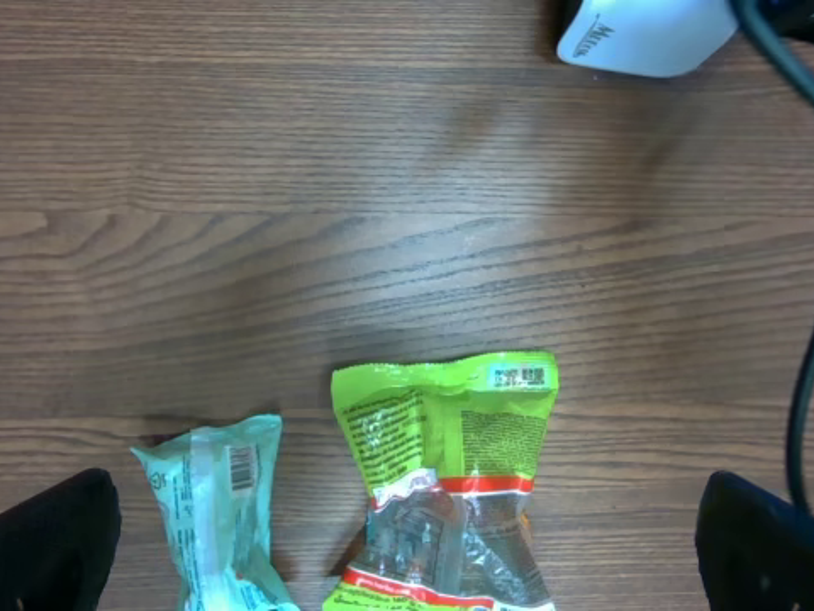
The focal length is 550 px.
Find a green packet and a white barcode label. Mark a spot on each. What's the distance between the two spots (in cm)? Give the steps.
Green packet: at (207, 467), depth ≈ 30.9 cm
White barcode label: at (241, 455), depth ≈ 31.7 cm
Offset in the image plane ≈ 1.8 cm
Depth offset = 31.7 − 30.9 = 0.8 cm
Distance = √(offset in the image plane² + depth offset²) = √(1.8² + 0.8²) = 2.0 cm
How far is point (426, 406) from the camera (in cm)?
32.6
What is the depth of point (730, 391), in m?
0.368
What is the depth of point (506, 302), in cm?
35.1
